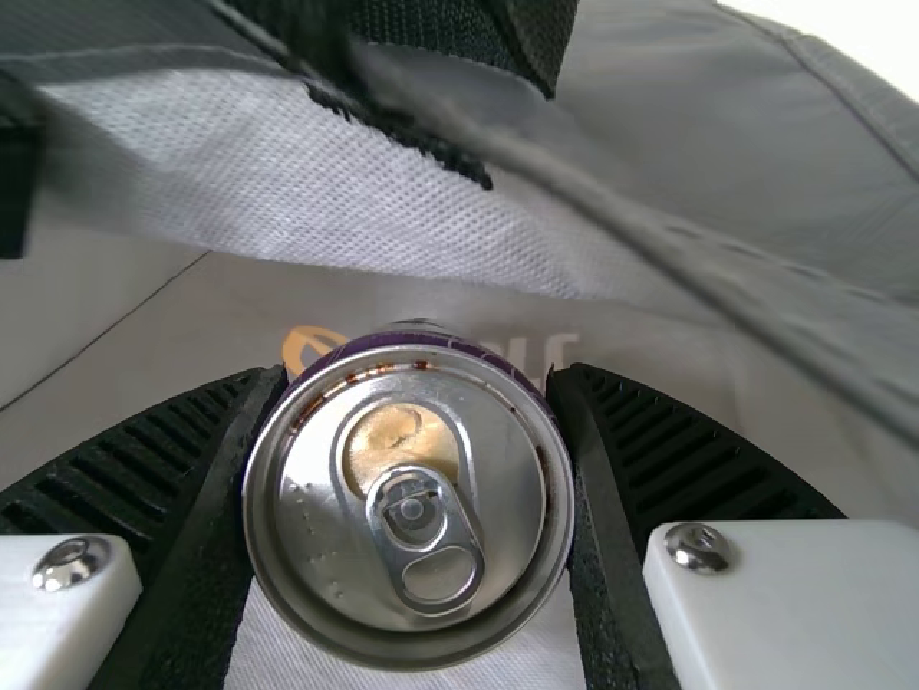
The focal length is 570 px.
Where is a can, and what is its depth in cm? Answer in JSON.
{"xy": [409, 489], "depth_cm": 9.2}
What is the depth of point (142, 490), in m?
0.079
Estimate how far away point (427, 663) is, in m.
0.093
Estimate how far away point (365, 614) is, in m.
0.093
